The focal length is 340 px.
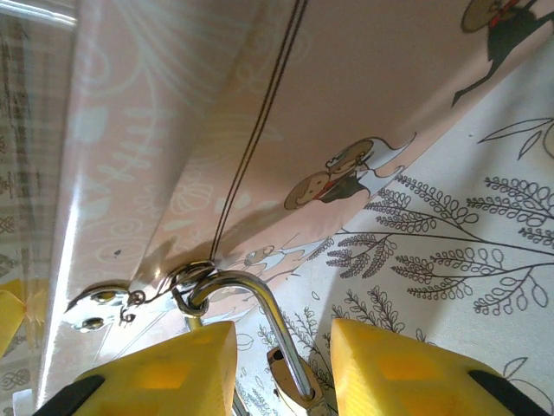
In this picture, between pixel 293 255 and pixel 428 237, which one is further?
pixel 293 255

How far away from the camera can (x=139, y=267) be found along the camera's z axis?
2.76 inches

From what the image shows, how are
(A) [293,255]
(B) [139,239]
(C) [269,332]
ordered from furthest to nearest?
1. (C) [269,332]
2. (A) [293,255]
3. (B) [139,239]

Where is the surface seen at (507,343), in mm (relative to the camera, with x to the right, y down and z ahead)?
(56, 33, 81)

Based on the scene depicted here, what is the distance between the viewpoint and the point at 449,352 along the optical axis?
0.070 m

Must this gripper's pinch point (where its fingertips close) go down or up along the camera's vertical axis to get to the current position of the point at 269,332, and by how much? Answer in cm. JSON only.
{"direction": "down", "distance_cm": 2.1}

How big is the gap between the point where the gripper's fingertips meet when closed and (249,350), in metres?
0.084

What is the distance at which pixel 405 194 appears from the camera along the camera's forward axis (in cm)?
9.9

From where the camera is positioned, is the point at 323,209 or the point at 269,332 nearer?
the point at 323,209

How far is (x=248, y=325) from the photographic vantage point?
167mm

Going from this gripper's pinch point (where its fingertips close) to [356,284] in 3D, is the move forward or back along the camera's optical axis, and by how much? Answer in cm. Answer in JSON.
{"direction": "forward", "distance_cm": 2.2}

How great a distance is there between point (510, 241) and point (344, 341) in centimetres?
4.6

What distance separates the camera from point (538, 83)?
74 millimetres

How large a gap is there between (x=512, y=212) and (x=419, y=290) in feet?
0.108

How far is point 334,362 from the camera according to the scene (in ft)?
0.294

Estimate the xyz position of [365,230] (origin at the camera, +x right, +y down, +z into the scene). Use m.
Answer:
(0.028, 0.007, 0.111)

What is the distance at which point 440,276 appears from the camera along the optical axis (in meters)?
0.093

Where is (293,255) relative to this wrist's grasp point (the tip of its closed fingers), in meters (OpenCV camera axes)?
(0.004, -0.019, 0.026)

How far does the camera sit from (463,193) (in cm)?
8.7

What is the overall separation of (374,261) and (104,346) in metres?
0.088

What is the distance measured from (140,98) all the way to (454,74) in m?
0.059

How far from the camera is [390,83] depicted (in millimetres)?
60

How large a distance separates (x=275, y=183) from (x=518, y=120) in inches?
2.28

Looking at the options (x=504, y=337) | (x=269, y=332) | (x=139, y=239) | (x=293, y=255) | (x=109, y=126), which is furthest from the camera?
(x=269, y=332)

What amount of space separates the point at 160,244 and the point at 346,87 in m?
0.045

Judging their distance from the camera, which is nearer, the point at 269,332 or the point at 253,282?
the point at 253,282

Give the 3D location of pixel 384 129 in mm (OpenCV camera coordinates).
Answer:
(23, -17, 73)
